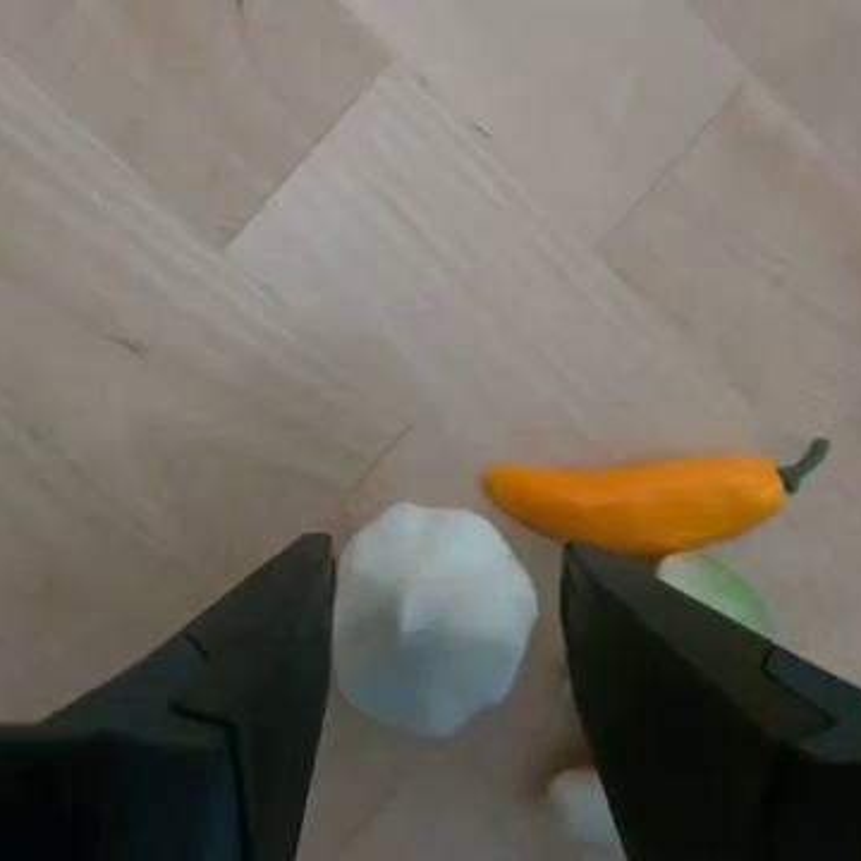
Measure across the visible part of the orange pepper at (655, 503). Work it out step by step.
True span ≈ 5.0 cm
Opposite edges: (510, 516), (787, 493)
Apparent span = √((787 - 510)² + (516 - 493)²) = 278 px
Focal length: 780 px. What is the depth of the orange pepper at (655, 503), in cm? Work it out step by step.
Distance from the camera = focal length × true span / apparent span = 780 × 5.0 / 278 = 14.0 cm
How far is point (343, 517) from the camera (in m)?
0.14
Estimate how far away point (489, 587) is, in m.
0.12
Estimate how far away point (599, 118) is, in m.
0.15
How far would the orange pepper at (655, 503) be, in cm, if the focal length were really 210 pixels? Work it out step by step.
Distance from the camera = focal length × true span / apparent span = 210 × 5.0 / 278 = 3.8 cm
